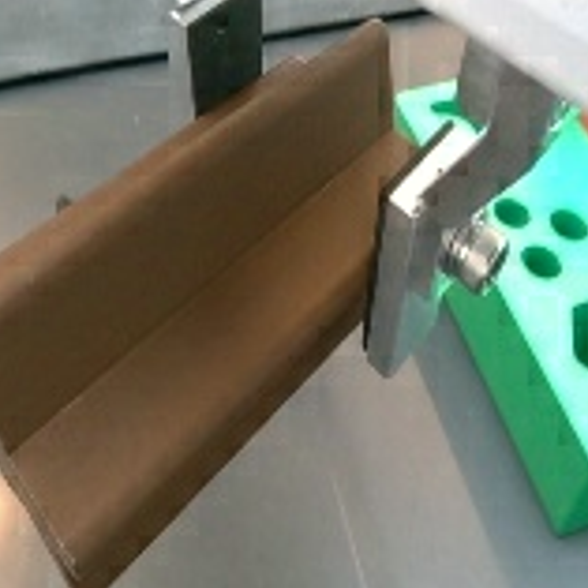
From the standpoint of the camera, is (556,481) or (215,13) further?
(556,481)

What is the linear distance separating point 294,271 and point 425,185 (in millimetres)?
35

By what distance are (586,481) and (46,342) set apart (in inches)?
9.56

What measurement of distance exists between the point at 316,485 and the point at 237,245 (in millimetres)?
192

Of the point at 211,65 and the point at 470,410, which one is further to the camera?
the point at 470,410

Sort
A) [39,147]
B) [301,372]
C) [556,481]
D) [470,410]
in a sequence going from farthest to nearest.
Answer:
[39,147], [470,410], [556,481], [301,372]

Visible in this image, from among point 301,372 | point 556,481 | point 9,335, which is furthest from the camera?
point 556,481

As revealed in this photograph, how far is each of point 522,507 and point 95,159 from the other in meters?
0.348

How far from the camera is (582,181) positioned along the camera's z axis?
1.175ft

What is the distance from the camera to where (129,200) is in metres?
0.112

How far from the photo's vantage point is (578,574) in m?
0.278

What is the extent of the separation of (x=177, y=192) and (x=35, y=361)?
37mm

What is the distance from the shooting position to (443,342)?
1.168ft

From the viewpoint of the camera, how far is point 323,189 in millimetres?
146

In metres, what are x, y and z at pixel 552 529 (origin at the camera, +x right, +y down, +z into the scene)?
(0.130, 0.089, 0.290)

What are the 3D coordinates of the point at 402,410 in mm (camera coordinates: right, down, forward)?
(61, 49, 329)

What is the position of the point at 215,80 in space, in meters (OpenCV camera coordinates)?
(-0.018, -0.037, 0.139)

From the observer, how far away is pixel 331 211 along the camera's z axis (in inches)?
5.58

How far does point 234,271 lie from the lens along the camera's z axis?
12.9cm

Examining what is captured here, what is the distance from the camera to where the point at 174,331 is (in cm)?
11.9

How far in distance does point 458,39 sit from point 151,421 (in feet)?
1.684

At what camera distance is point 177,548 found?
0.283m

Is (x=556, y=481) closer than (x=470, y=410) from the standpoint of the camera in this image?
Yes
